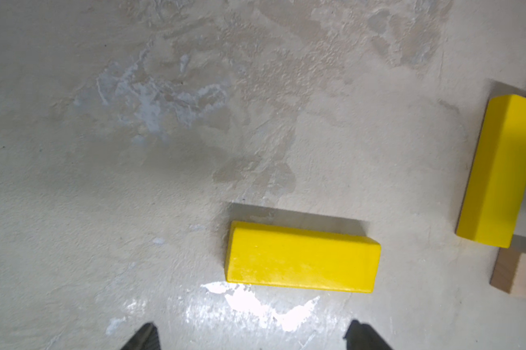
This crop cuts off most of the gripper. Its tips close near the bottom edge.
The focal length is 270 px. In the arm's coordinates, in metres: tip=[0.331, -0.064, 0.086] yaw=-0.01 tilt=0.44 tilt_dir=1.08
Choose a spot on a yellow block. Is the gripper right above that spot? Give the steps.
Yellow block: at (273, 255)
Going straight down, the gripper lands at: (240, 272)
Gap right in the image ≈ 0.018 m
Gap up in the image ≈ 0.008 m
Image right, in the arm's axes = (cos(yaw), sin(yaw)) = (cos(-0.01), sin(-0.01)) = (1.000, -0.010)
Image up, in the arm's axes = (-sin(yaw), cos(yaw)) = (0.010, 1.000)
Move = gap right · image right + gap up · image up = 0.018 · (1.000, -0.010) + 0.008 · (0.010, 1.000) = (0.018, 0.008) m
New position = tip + move = (0.331, -0.064) + (0.018, 0.008) = (0.349, -0.056) m
Length of the move = √(0.018² + 0.008²) = 0.01970 m
Lined up (within 0.02 m)? 0.01970 < 0.02, so yes
